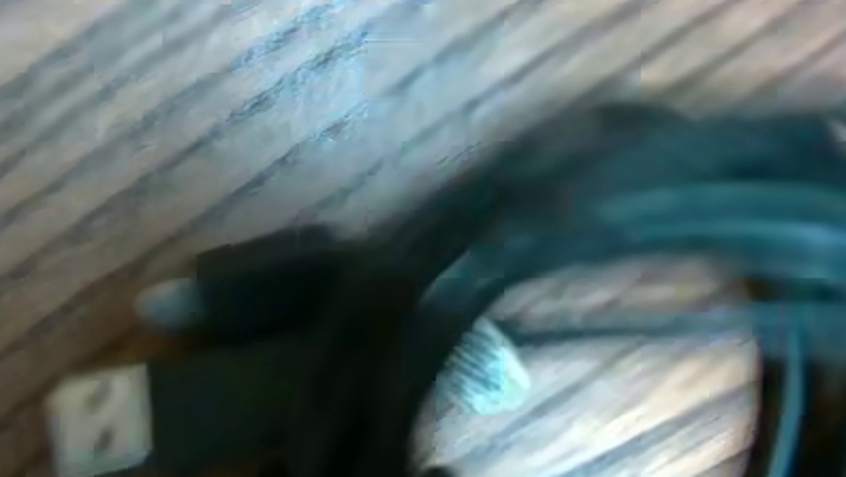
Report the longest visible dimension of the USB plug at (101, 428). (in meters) 0.033 m.
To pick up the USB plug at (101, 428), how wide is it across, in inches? 0.6 in.
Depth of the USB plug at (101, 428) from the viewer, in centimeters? 9.4 cm.
